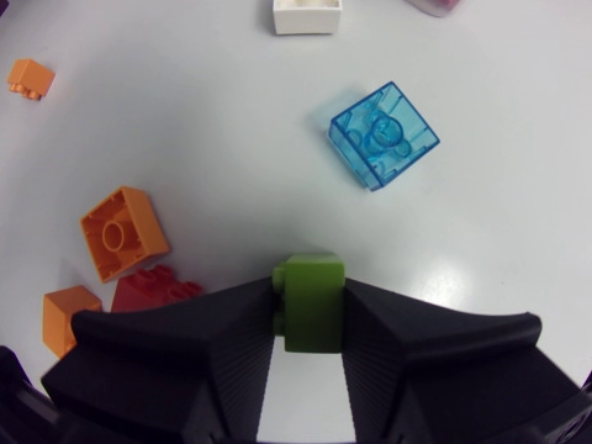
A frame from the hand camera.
estimated depth of the lime-green plastic brick near 311,278 - 4 inches
lens-to-translucent blue plastic brick near 384,133 distance - 4 inches
the point at 301,35 compared to the point at 109,200, nearer - the point at 109,200
real distance the point at 83,273 to the lime-green plastic brick near 311,278 - 5 inches
